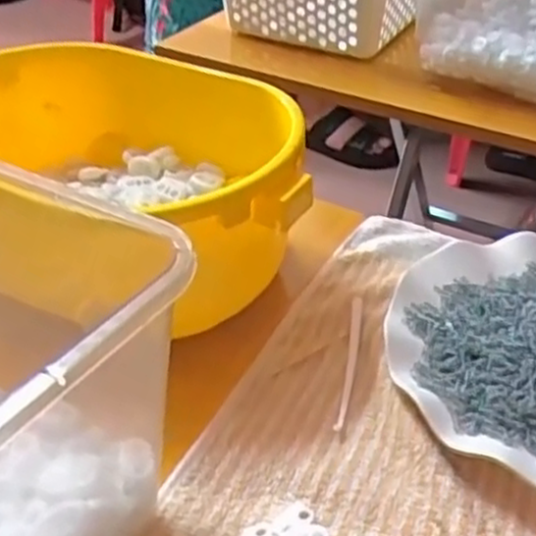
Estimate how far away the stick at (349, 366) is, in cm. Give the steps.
Edge pixels: (360, 296), (339, 434)
Real size ~ 7.6 cm
Apparent size = sqrt((360 - 339)**2 + (434 - 296)**2) = 140 px
Focal length ~ 760 px
Depth = focal length * real size / apparent size = 760 * 7.6 / 140 = 41.3 cm
